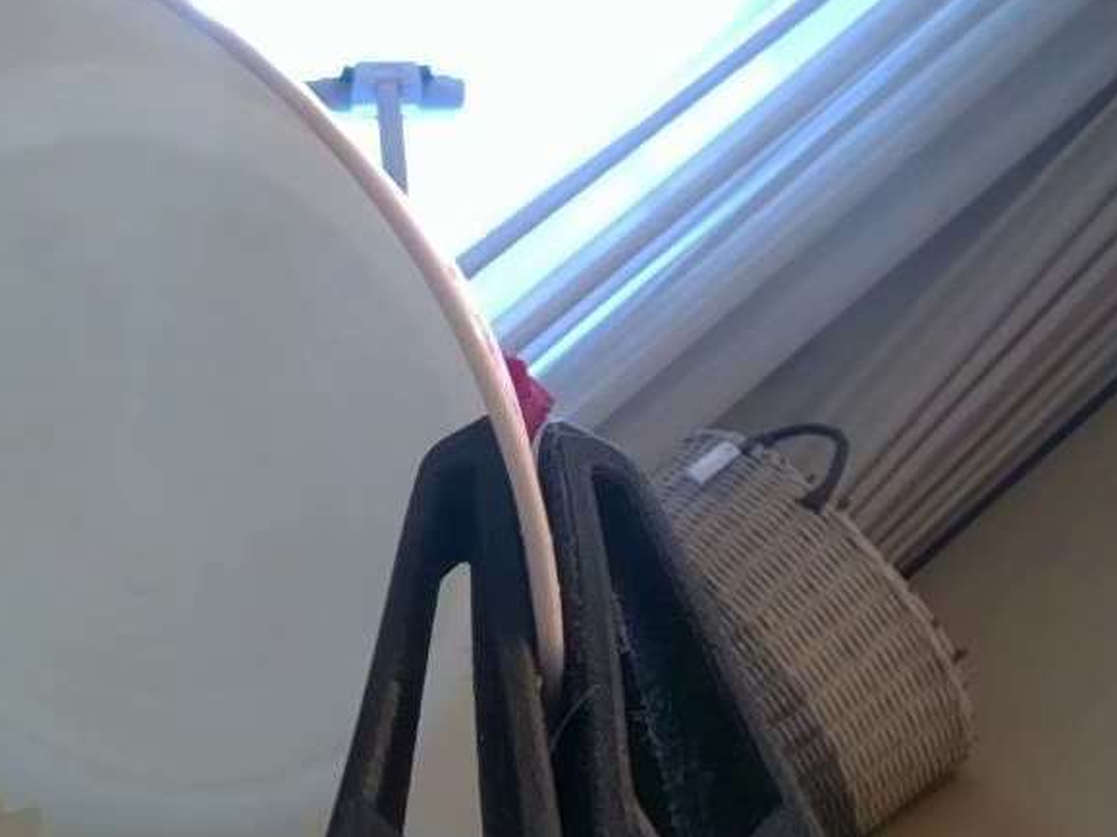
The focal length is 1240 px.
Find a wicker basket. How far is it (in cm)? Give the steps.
Pixel: (832, 635)
Endpoints: (722, 432), (915, 796)
Apparent span = √((915 − 722)² + (796 − 432)²) = 412 px
Physical span ≈ 42.9 cm
Distance = focal length × physical span ÷ apparent span = 1240 × 42.9 ÷ 412 = 129.1 cm
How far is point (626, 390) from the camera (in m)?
1.644
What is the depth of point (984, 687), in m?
1.424
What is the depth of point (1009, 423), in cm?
165.6
